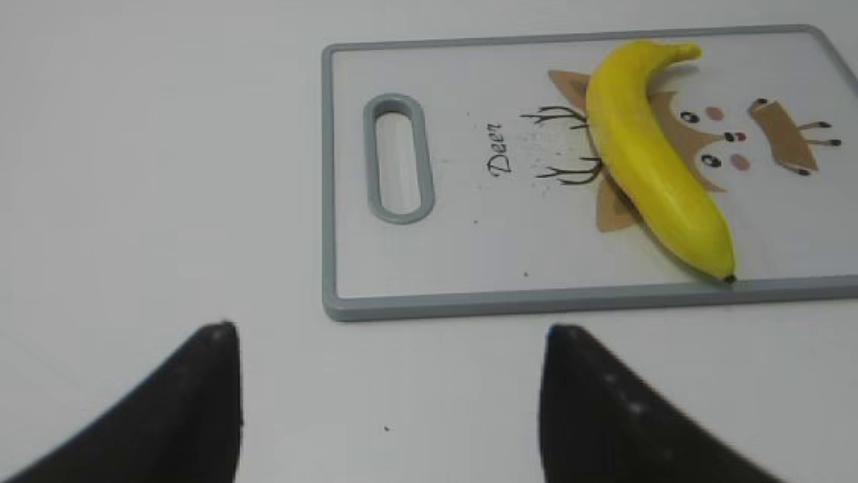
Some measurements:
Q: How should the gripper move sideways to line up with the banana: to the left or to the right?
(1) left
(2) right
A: (2)
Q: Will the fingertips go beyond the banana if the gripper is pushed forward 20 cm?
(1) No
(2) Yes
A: (1)
